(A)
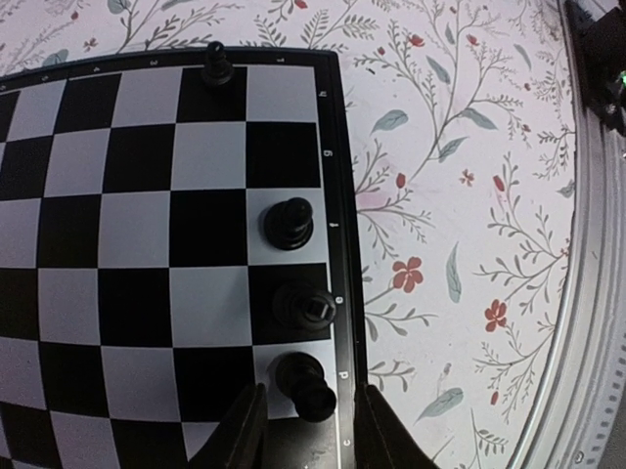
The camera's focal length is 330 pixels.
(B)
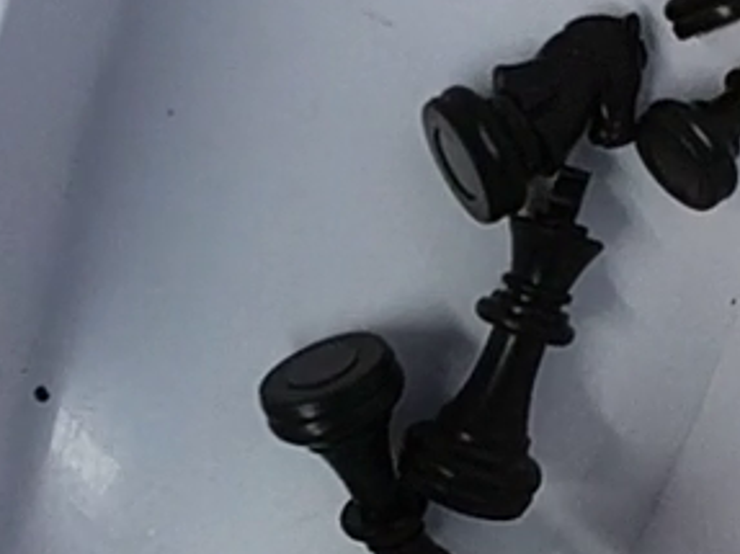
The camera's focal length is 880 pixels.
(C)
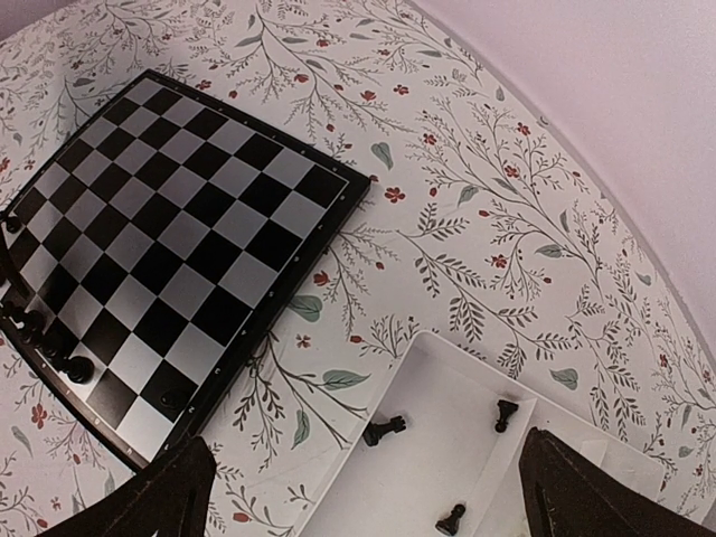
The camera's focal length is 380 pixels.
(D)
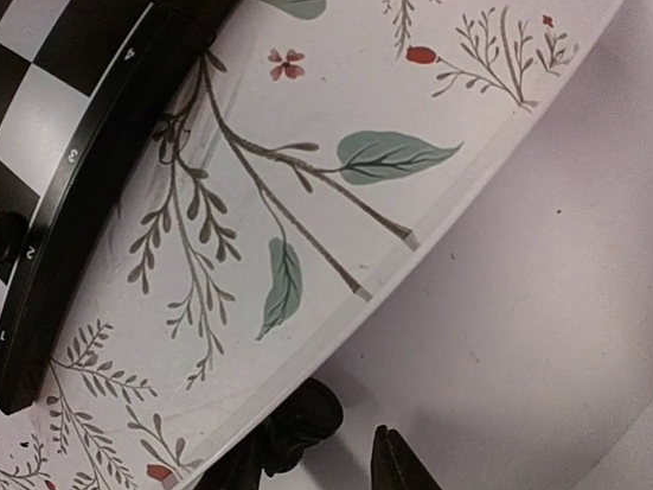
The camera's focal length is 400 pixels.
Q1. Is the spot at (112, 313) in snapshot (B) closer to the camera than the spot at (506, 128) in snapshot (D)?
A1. nope

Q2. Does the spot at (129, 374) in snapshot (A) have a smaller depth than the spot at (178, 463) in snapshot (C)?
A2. nope

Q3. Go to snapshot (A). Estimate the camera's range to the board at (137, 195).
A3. 12.5 cm

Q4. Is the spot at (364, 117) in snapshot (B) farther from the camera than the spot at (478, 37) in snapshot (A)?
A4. nope

